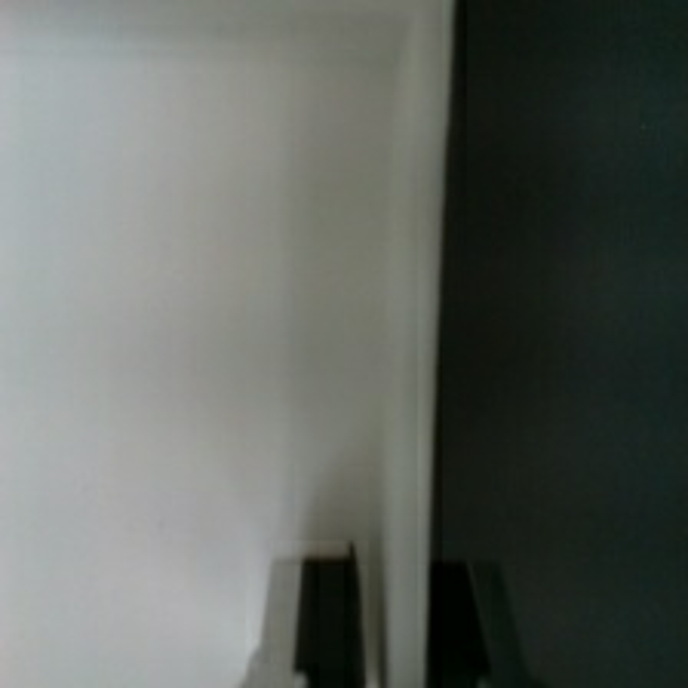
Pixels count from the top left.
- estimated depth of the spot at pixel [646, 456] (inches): 7.2
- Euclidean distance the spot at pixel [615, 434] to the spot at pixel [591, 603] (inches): 1.5
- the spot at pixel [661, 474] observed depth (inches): 7.3
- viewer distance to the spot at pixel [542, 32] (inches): 6.7
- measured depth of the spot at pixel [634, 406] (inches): 7.2
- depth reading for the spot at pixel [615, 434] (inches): 7.2
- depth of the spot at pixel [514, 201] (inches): 6.9
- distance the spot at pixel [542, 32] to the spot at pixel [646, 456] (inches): 3.8
